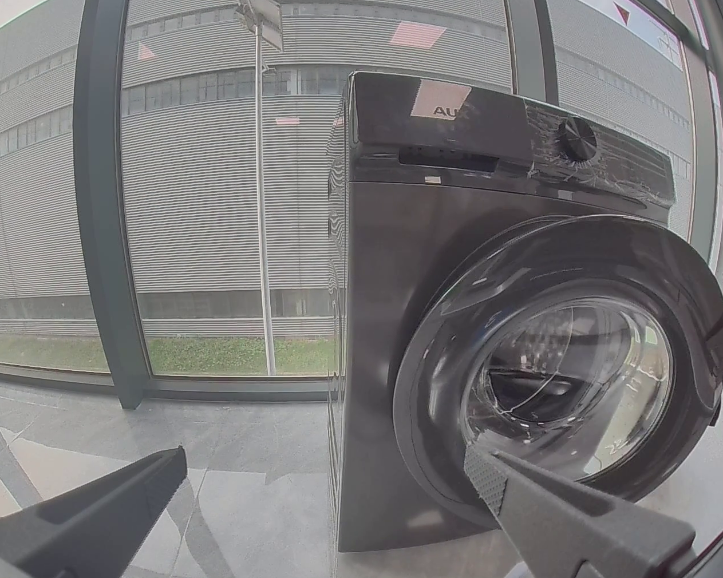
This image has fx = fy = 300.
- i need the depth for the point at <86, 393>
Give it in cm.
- 87.1 cm from the camera.
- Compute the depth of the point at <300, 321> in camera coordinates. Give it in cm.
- The depth is 102.6 cm.
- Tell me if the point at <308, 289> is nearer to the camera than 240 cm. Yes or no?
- Yes.
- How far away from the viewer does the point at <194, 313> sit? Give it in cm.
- Looks like 95.6 cm.
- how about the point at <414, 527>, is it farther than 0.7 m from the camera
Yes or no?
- No.
